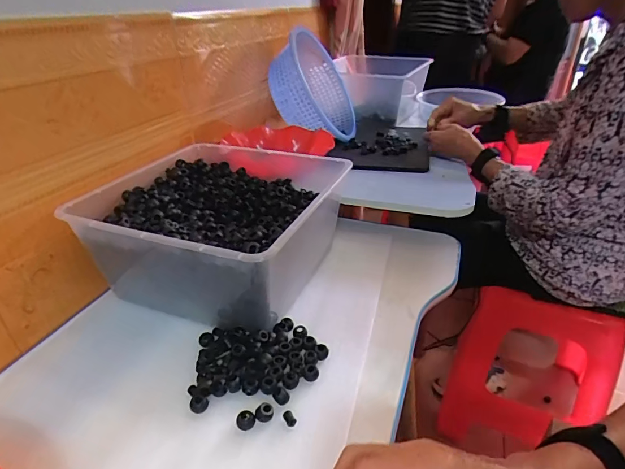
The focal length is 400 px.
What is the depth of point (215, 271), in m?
0.52
